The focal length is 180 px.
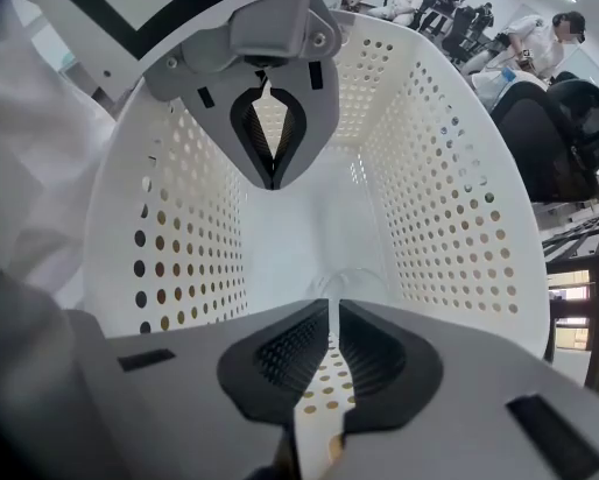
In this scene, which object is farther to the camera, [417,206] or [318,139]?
[417,206]

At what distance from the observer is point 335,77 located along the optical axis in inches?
2.49

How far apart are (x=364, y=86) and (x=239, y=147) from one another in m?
0.22

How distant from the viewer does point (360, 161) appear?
0.31 metres

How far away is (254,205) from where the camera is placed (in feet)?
0.98

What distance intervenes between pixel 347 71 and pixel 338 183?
0.610ft

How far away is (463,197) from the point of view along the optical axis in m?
0.12

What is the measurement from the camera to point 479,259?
0.11 m

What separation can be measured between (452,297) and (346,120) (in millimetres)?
303

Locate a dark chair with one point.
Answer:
(562,128)

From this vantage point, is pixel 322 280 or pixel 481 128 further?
pixel 322 280

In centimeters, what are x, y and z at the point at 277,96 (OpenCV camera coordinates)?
(-1.5, -7.6, 7.7)

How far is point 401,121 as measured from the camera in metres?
0.18

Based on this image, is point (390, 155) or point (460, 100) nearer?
point (460, 100)

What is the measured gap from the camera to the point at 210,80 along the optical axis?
0.209ft

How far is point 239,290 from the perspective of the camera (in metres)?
0.26

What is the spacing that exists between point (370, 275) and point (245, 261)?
20.7 cm

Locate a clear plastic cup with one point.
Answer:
[350,277]

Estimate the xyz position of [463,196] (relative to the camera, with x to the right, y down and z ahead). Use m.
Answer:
(0.154, -0.037, 0.120)
